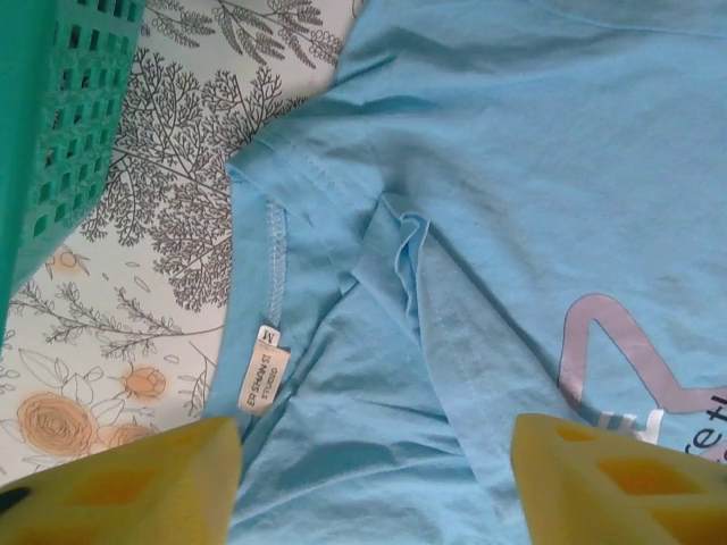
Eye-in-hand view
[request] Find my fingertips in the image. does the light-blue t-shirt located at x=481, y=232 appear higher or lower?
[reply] higher
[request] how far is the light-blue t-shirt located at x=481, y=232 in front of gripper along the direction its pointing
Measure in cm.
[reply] 10.7 cm
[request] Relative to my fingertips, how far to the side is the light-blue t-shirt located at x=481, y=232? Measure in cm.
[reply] right by 4.6 cm
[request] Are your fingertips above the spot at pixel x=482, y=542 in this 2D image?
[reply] yes
